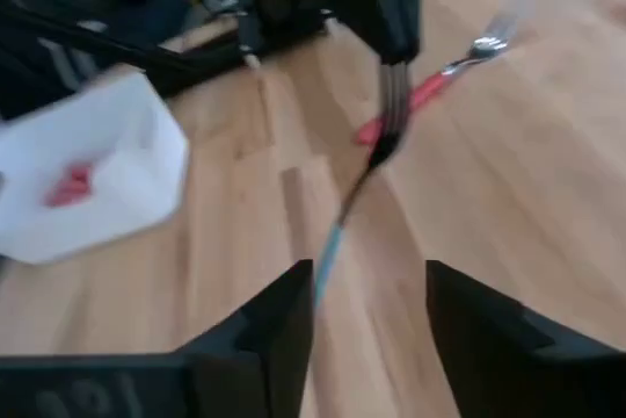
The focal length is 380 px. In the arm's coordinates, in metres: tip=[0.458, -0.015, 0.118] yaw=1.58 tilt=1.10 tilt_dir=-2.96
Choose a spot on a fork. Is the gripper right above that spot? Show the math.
Fork: at (489, 44)
Spot straight below the gripper: (434, 389)
Error right in the image ≈ 0.101 m
Error up in the image ≈ 0.282 m
Image right, in the arm's axes = (cos(yaw), sin(yaw)) = (cos(1.58), sin(1.58)) = (-0.009, 1.000)
Image up, in the arm's axes = (-sin(yaw), cos(yaw)) = (-1.000, -0.009)
Move = error right × image right + error up × image up = 0.101 × (-0.009, 1.000) + 0.282 × (-1.000, -0.009) = (-0.283, 0.098) m
New position = tip + move = (0.458, -0.015) + (-0.283, 0.098) = (0.175, 0.083) m
Distance to move = √((-0.283)² + 0.098²) = 0.299 m
Lined up (within 0.02 m)? 0.299 ≥ 0.02, so no
